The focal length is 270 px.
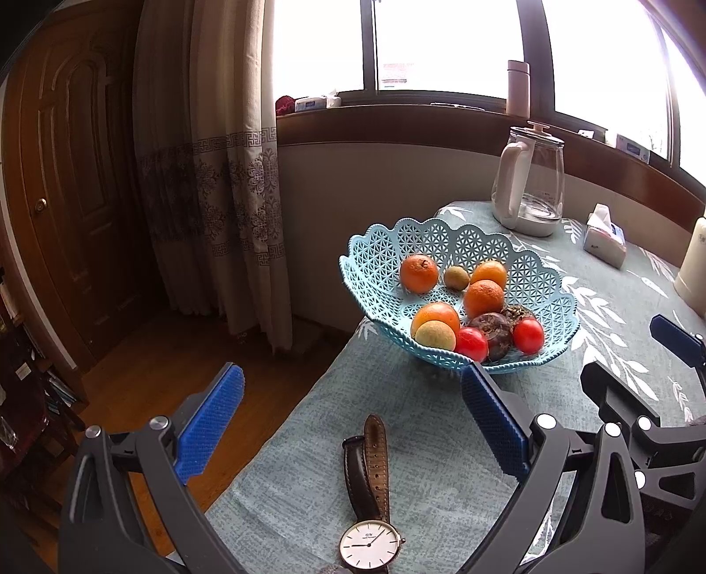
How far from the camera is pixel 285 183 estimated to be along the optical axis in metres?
0.903

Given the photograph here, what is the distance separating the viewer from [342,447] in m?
0.149

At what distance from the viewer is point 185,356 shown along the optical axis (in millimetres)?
1144

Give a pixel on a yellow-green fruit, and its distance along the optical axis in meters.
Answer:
(435, 336), 0.166 meters

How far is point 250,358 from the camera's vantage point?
113.8 centimetres

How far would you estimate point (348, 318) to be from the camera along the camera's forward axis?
108.9 centimetres

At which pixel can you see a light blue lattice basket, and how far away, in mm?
(380, 247), 283 mm

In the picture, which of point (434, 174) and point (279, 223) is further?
point (279, 223)

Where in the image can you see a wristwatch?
(369, 537)

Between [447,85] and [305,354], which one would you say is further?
[305,354]

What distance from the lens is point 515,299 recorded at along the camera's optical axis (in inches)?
9.86

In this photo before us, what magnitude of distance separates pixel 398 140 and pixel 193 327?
1.334 metres

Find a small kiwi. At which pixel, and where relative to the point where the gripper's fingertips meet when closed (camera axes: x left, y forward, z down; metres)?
(456, 277), offset (-0.113, 0.143, -0.048)

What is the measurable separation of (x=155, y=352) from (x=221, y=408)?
1.481 m

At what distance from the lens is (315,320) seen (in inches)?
47.25

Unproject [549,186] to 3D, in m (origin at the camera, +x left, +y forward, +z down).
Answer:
(-0.369, 0.376, -0.191)

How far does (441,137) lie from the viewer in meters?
0.600

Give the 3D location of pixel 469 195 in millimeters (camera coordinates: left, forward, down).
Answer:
(-317, 644, -250)

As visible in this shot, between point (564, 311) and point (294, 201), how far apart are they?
2.947ft

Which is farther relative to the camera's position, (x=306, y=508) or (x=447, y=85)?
(x=447, y=85)

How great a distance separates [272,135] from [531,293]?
2.740 ft
